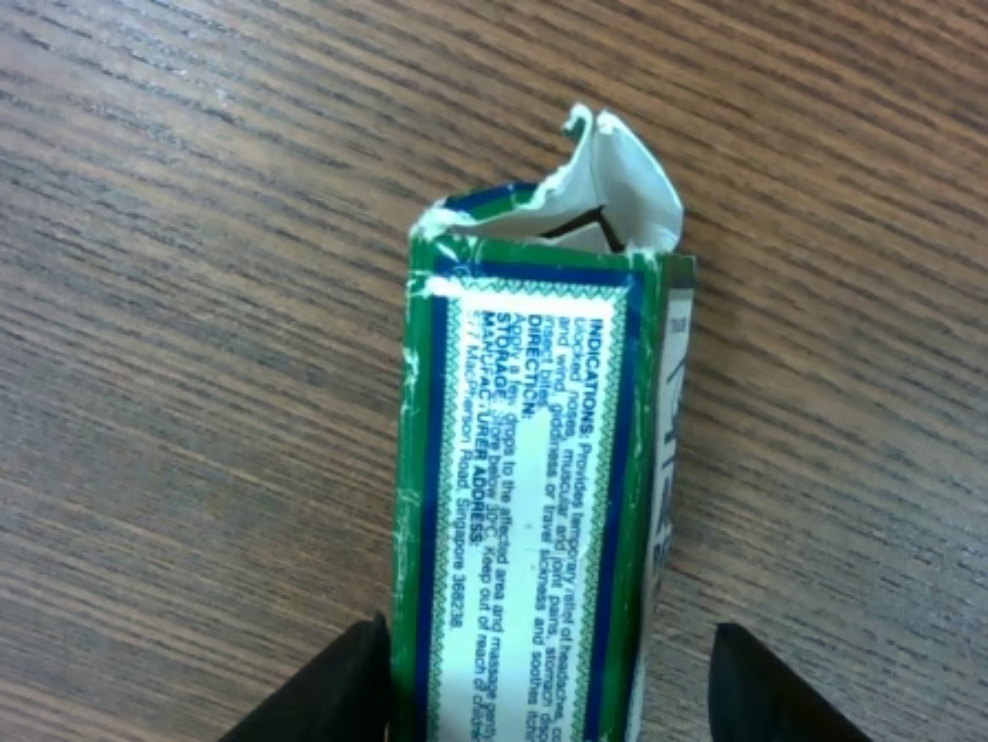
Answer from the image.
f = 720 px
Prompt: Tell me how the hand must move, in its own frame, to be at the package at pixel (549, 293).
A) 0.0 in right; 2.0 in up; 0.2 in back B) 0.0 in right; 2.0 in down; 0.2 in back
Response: A) 0.0 in right; 2.0 in up; 0.2 in back

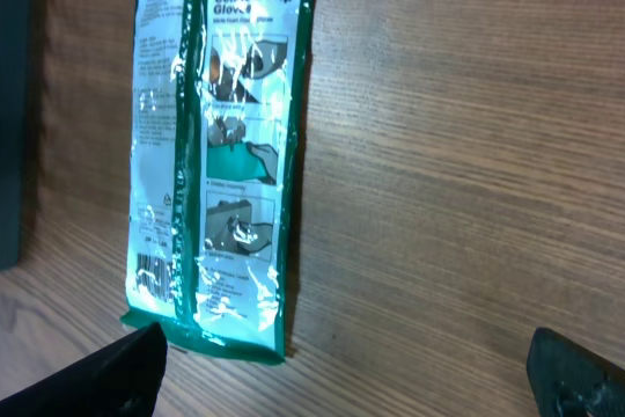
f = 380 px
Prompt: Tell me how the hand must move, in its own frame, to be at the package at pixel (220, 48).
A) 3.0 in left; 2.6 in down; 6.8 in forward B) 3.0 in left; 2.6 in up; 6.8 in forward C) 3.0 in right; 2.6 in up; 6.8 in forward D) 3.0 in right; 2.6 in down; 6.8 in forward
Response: B) 3.0 in left; 2.6 in up; 6.8 in forward

